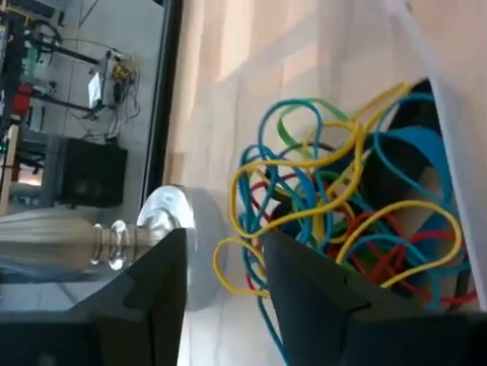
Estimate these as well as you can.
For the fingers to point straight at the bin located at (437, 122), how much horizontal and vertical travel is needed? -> Right 0.100 m / up 0.032 m.
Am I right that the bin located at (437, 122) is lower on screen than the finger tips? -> No.
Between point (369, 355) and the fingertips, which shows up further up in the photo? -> The fingertips.
